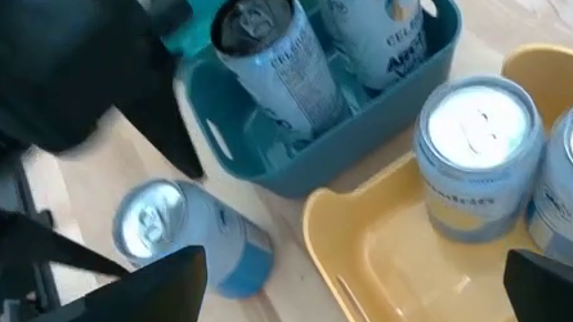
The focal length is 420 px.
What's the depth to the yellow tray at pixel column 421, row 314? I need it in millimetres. 282 mm.
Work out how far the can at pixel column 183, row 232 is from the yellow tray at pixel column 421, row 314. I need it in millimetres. 172 mm.
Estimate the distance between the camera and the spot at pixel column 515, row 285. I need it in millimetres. 97 mm.
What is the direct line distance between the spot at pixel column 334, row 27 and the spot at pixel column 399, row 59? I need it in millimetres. 50 mm.
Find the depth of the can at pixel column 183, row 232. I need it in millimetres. 251 mm.
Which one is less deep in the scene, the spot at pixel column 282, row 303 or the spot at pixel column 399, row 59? The spot at pixel column 399, row 59.
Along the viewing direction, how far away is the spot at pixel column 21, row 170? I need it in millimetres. 535 mm.
